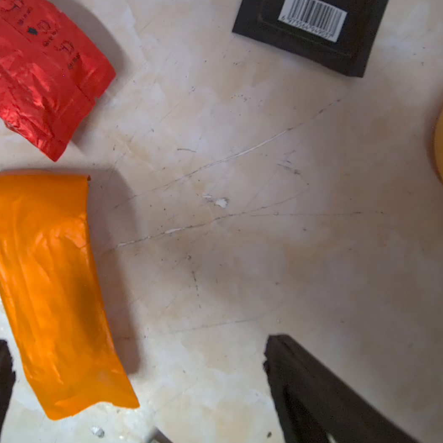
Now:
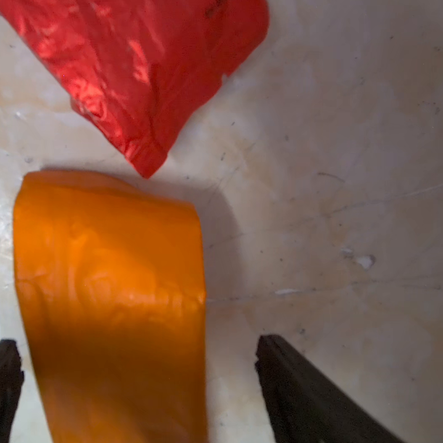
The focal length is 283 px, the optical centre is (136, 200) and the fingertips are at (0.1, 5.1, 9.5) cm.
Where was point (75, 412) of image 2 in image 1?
[29, 321]
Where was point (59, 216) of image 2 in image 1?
[5, 190]
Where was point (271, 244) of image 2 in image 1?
[156, 200]
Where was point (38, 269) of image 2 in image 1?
out of view
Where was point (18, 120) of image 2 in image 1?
out of view
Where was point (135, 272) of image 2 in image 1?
[48, 212]
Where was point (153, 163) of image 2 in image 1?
[56, 151]
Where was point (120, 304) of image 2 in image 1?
[42, 233]
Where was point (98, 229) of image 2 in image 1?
[27, 193]
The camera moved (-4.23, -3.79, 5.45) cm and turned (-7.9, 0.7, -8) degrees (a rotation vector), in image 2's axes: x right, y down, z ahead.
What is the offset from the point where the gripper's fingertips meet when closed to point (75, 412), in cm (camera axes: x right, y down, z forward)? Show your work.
Match in image 1: (29, 321)
Lens distortion: small
Without the rotation = (29, 321) rotated by (7.9, -0.7, 8) degrees = (17, 262)
Disparity in y = 262 - 412 = -150 px
Pixels from centre = 262 - 200 = 62 px
Depth = (focal length × move down - pixels from centre × move ahead) / disparity = (283 × (-3.79) - 62 × 5.45) / (-150) = (-1072.57 - 337.9) / (-150) = -1410.47 / (-150) = 9.4 cm
Right of the camera ≈ -2.0 cm
Down from the camera ≈ 6.6 cm
From the fingertips = (right, down, depth) - fingertips = (-2.0, 6.6, 9.4) - (0.1, 5.1, 9.5) = (-2.1, 1.5, -0.1) cm
Between the fingers? maybe
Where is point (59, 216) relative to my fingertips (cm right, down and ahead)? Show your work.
Match in image 1: (5, 190)
Lens distortion: small
Without the rotation = (5, 190) rotated by (7.9, -0.7, 8) degrees = (4, 131)
Disparity in y = 131 - 216 = -85 px
Pixels from centre = 131 - 200 = -69 px
Depth = (focal length × move down - pixels from centre × move ahead) / disparity = (283 × (-3.79) - (-69) × 5.45) / (-85) = (-1072.57 - (-376.05)) / (-85) = -696.52 / (-85) = 8.2 cm
Right of the camera = (x - centre x) × depth / focal length = (59 - 136) × 8.2 / 283 = -2.2 cm
Down from the camera = (y - centre y) × depth / focal length = (216 - 200) × 8.2 / 283 = 0.5 cm
From the fingertips = (right, down, depth) - fingertips = (-2.2, 0.5, 8.2) - (0.1, 5.1, 9.5) = (-2.3, -4.6, -1.3) cm
Between the fingers? no
